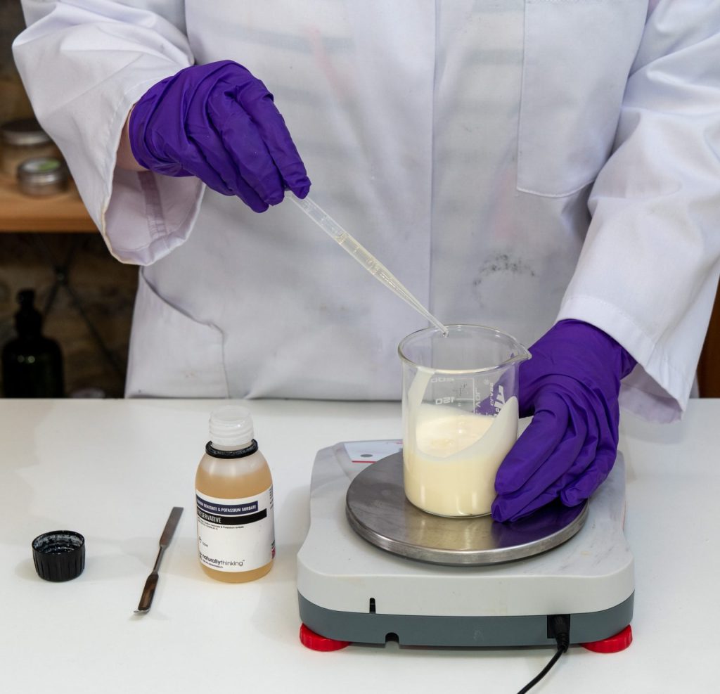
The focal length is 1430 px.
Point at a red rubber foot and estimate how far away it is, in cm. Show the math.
Pixel: (320, 640)
Edges: (300, 635), (349, 645)
Size in the image = √((349 − 300)² + (645 − 635)²) = 50 px
Physical size ≈ 2.8 cm
Distance = focal length × physical size / size in the image = 1430 × 2.8 / 50 = 80.1 cm
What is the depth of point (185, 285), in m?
1.140
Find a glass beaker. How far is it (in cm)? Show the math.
Pixel: (458, 416)
Edges: (446, 515), (468, 325)
Size in the image = √((468 − 446)² + (515 − 325)²) = 191 px
Physical size ≈ 11.2 cm
Distance = focal length × physical size / size in the image = 1430 × 11.2 / 191 = 83.9 cm
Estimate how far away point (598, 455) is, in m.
0.892
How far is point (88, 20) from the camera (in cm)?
108.0
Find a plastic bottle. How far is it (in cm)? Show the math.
Pixel: (234, 500)
Edges: (230, 405), (238, 582)
Size in the image = √((238 − 230)² + (582 − 405)²) = 177 px
Physical size ≈ 10.6 cm
Distance = focal length × physical size / size in the image = 1430 × 10.6 / 177 = 85.6 cm
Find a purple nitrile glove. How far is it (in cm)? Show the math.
Pixel: (564, 420)
Edges: (526, 515), (595, 328)
Size in the image = √((595 − 526)² + (515 − 328)²) = 199 px
Physical size ≈ 12.4 cm
Distance = focal length × physical size / size in the image = 1430 × 12.4 / 199 = 89.1 cm
